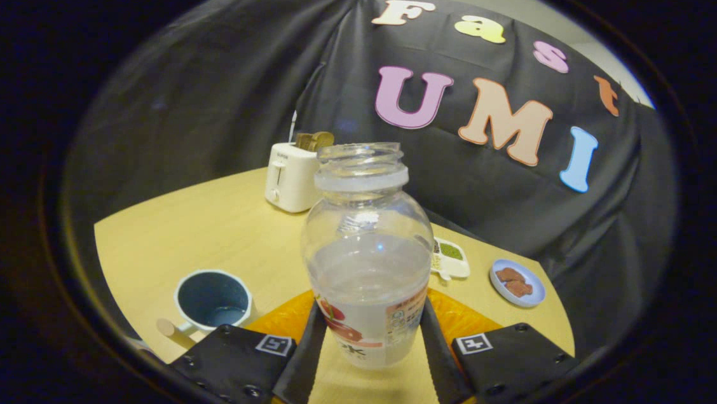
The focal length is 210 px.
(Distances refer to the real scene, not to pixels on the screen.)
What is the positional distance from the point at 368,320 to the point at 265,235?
0.376 meters

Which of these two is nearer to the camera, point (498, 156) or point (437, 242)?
point (437, 242)

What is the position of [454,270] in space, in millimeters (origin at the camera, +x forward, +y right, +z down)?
(385, 202, 167)

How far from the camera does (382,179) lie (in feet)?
0.270

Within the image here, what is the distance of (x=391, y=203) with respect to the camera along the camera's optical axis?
8.8cm

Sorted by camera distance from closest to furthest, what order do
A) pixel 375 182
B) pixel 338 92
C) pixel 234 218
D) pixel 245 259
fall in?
pixel 375 182
pixel 245 259
pixel 234 218
pixel 338 92

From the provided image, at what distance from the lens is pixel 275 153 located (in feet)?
1.497

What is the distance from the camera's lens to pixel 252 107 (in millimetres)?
744

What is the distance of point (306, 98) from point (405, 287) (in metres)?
1.094

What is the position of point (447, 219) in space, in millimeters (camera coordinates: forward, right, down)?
(758, 347, 76)

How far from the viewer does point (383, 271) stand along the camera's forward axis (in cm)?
8.1

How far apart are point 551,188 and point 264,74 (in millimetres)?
1289

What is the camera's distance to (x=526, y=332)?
4.9 centimetres

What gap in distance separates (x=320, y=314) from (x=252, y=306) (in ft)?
0.280

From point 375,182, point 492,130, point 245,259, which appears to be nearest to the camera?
point 375,182

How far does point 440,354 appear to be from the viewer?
0.061 meters

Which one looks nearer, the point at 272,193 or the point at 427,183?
the point at 272,193

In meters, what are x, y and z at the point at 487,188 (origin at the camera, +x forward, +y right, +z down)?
(0.655, 0.469, -0.063)

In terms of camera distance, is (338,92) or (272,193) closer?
(272,193)

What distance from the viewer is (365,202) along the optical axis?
0.085 meters

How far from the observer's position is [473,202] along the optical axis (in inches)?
27.30

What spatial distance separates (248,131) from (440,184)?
861mm

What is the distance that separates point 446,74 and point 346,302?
0.899 m
